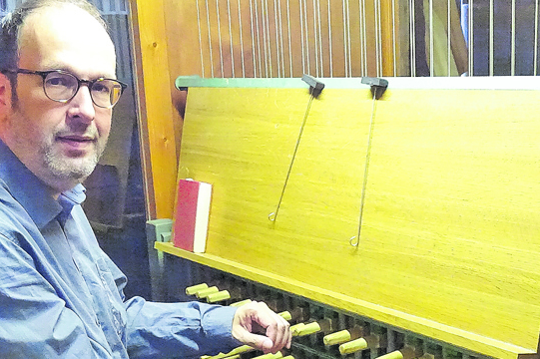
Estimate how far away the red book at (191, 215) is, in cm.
149.0
